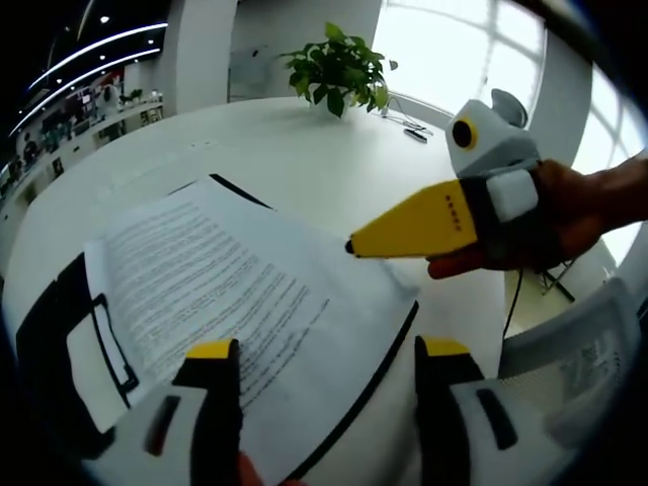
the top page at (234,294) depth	5.7 inches
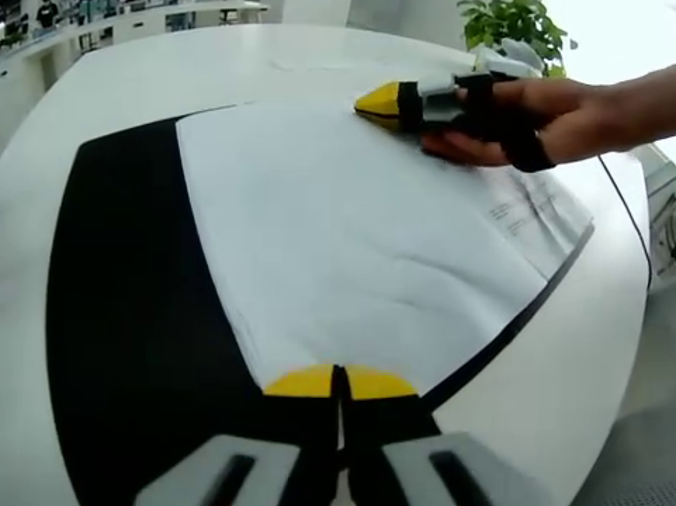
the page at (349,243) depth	6.8 inches
